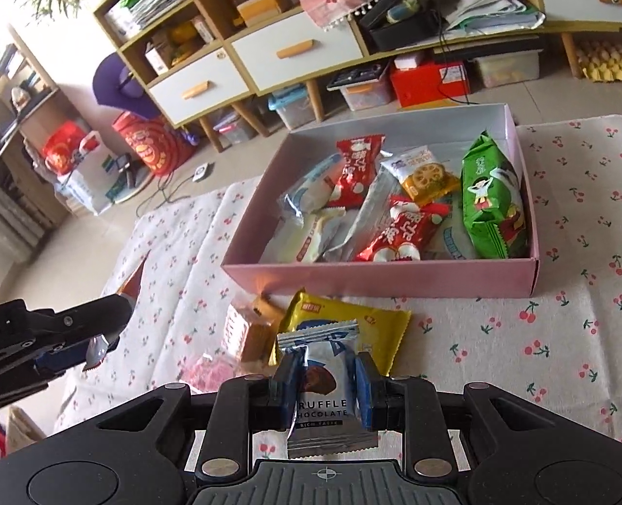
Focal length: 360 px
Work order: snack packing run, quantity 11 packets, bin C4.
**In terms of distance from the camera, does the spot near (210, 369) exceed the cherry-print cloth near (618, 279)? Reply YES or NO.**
YES

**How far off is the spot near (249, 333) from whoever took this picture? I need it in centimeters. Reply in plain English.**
The distance from the camera to the spot near (249, 333) is 26.8 centimetres.

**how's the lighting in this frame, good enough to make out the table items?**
Yes, the scene is brightly lit and the items on the table are easy to make out.

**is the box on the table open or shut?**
The box is open at the top, with its contents showing.

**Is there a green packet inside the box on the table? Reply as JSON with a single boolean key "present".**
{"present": true}

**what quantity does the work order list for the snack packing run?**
The work order lists 11 packets.

